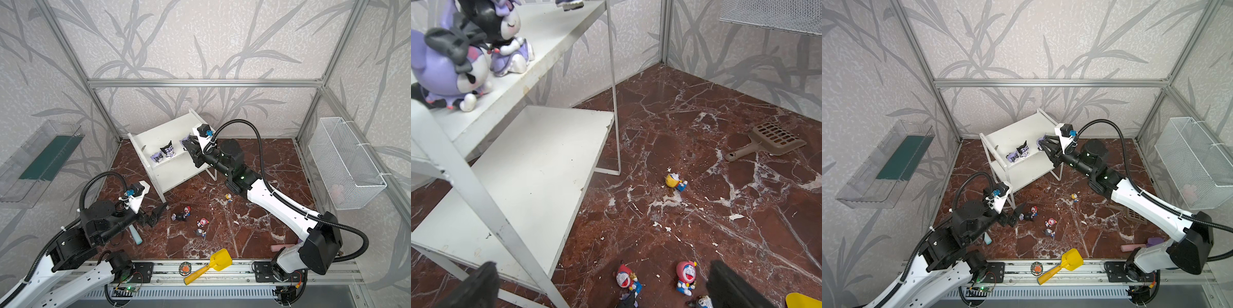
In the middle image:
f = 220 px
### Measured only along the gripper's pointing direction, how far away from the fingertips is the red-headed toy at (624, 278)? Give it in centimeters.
Looks like 15.8 cm.

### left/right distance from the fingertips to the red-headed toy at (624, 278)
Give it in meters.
0.036 m right, more or less.

